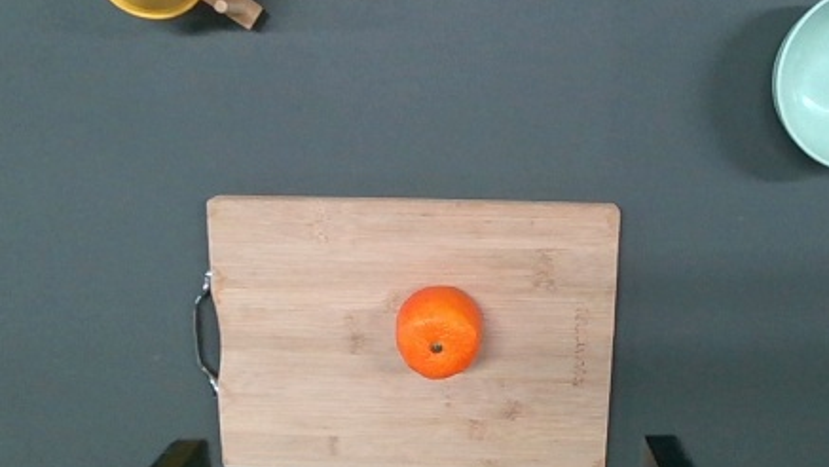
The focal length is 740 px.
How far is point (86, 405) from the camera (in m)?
0.638
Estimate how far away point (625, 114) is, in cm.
58.2
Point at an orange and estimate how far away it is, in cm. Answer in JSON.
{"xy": [439, 327], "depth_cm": 54.7}
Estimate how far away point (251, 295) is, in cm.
60.6
